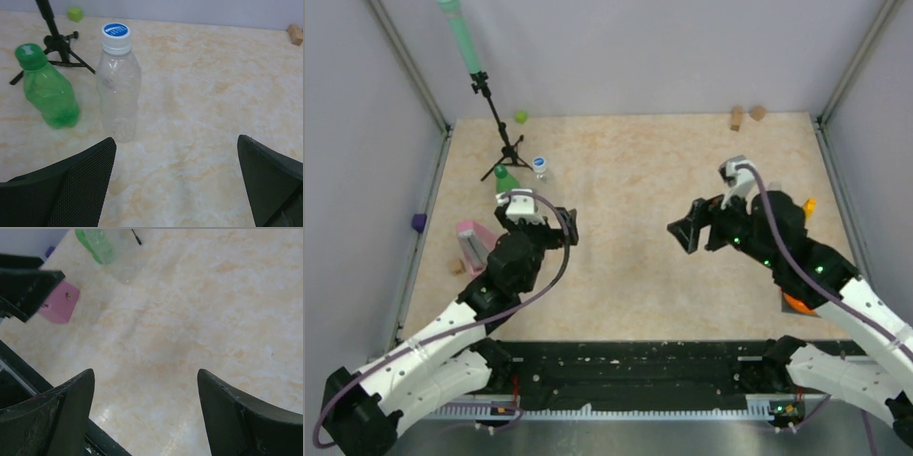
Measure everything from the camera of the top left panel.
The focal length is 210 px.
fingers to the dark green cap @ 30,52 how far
223 mm

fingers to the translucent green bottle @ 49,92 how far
230 mm

